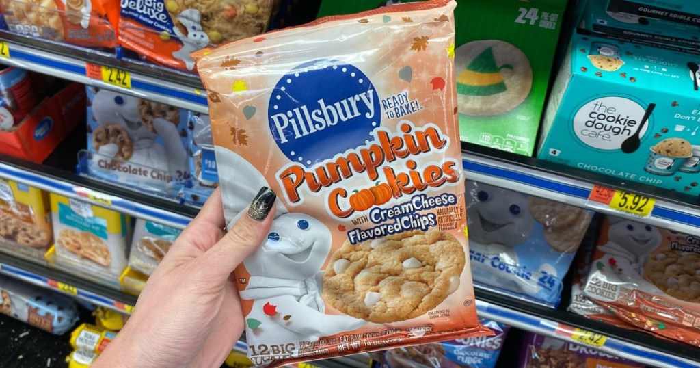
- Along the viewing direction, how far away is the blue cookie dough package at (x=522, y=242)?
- 983 millimeters
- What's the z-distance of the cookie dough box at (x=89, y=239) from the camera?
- 1168 millimeters
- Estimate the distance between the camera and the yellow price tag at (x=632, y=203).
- 809 millimeters
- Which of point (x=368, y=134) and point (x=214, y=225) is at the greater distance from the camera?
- Point (x=214, y=225)
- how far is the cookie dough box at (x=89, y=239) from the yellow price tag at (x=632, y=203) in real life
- 835 millimeters
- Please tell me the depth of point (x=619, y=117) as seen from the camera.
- 776 millimeters
